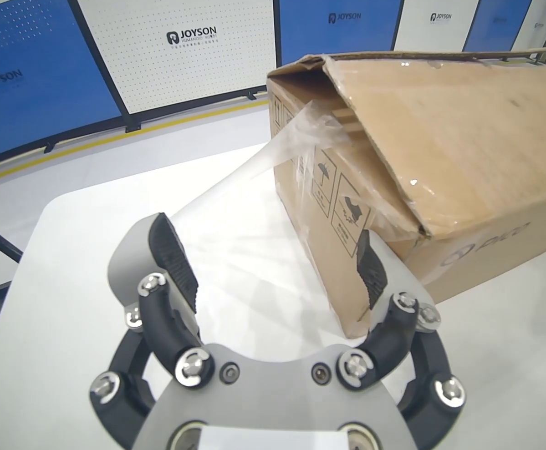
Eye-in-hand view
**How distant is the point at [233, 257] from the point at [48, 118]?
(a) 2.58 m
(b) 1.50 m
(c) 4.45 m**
a

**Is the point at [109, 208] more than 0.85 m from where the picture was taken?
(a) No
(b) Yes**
a

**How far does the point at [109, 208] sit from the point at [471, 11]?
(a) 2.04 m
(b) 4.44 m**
b

